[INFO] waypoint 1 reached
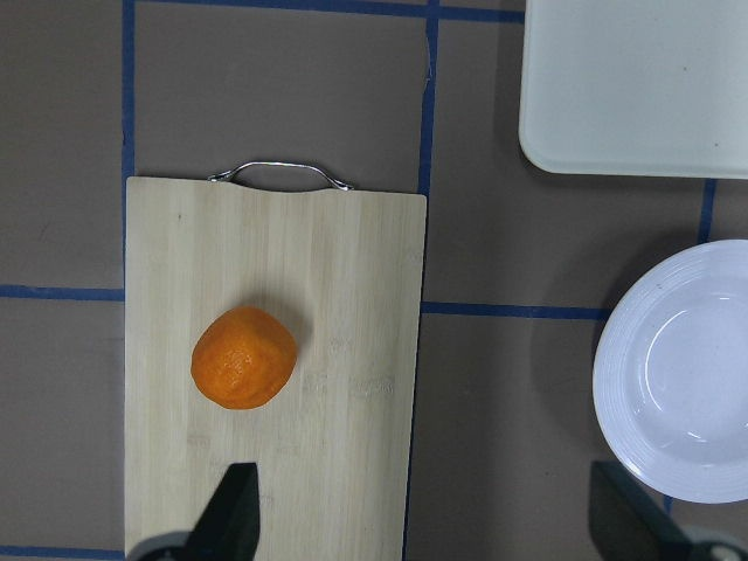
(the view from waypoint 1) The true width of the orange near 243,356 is 0.08 m.
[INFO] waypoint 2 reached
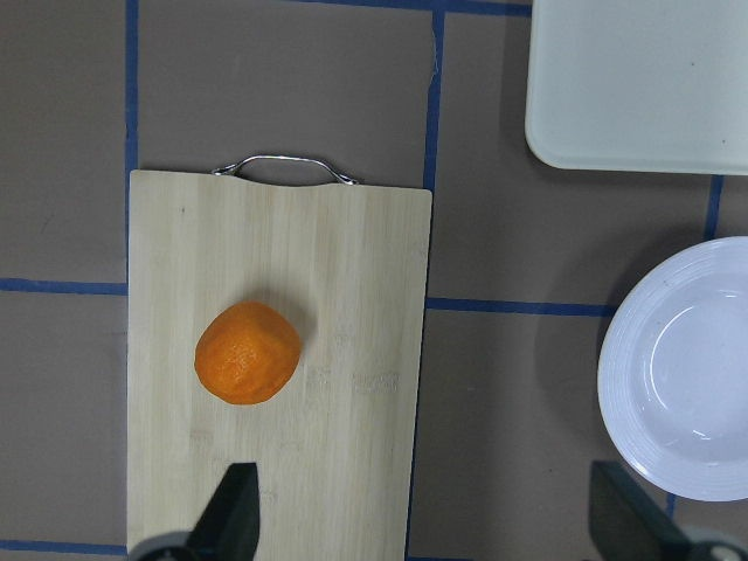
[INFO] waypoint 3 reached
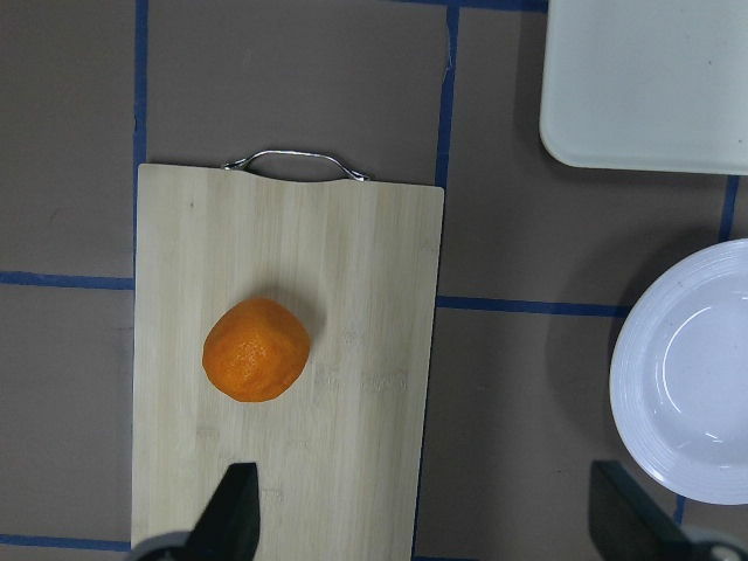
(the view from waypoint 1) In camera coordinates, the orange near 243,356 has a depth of 0.39 m.
